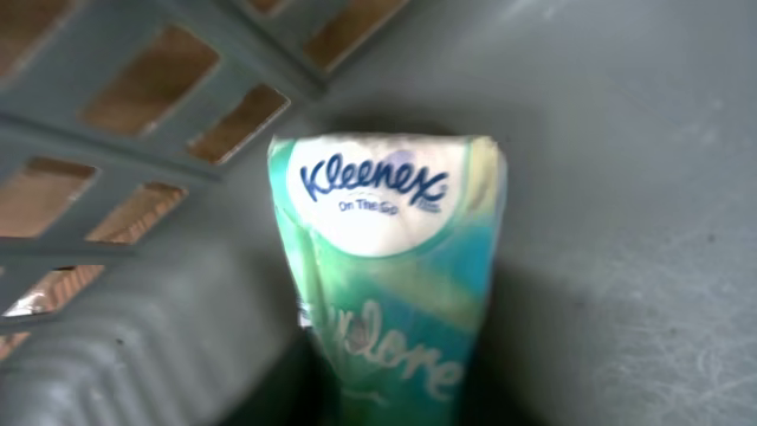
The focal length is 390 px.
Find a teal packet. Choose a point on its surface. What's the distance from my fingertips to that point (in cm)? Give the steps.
Where the fingertips would meet: pixel (376, 350), depth ≈ 9.5 cm
Teal packet: pixel (390, 200), depth ≈ 7.1 cm
Ahead = object depth − fingertip depth = 7.1 − 9.5 = -2.4 cm
Right of the fingertips ≈ 0.3 cm
Down from the fingertips ≈ -3.6 cm
Total distance = √(ahead² + right² + down²) = √((-2.4)² + 0.3² + (-3.6)²) = 4.3 cm
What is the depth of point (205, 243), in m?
0.118
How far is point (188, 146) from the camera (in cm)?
9.1
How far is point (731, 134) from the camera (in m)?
0.082
